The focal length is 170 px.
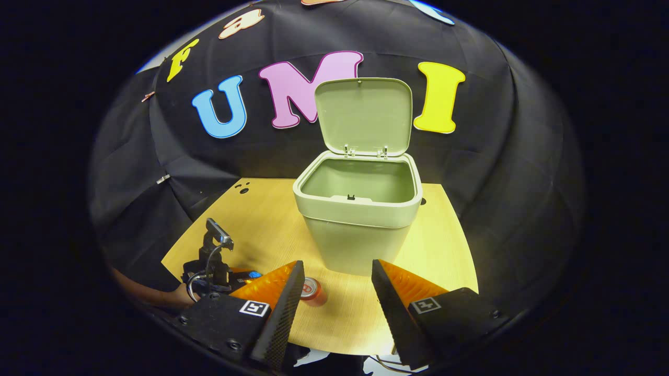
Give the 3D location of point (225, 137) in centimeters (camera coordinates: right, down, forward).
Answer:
(-49.8, -29.0, 61.7)

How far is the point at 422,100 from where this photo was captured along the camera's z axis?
15.79 inches

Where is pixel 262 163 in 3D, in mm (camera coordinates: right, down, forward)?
(-351, -165, 763)

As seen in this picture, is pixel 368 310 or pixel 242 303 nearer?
pixel 242 303

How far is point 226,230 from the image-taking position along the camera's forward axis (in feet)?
1.823

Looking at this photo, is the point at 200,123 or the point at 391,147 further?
the point at 200,123

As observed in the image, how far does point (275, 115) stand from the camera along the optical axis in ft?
1.754

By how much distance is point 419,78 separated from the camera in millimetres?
344

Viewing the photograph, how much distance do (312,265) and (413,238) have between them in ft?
0.976

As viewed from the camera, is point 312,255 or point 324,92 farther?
point 312,255

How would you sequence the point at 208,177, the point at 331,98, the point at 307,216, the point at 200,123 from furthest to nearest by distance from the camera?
the point at 208,177 → the point at 200,123 → the point at 331,98 → the point at 307,216

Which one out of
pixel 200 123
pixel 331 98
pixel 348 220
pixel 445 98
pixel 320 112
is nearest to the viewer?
pixel 348 220

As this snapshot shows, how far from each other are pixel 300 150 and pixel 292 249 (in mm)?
433

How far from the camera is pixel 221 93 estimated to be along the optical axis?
0.451m

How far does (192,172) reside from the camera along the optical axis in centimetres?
76.2

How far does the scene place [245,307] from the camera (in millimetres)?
61

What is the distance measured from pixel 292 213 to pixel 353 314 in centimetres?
44.6

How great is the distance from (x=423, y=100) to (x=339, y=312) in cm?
68.9

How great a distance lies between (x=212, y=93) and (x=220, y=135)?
238mm

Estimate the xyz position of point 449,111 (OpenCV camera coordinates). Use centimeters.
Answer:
(37.5, -30.4, 39.5)

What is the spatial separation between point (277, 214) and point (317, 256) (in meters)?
0.265

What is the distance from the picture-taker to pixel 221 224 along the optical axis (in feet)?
1.920

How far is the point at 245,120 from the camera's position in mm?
559
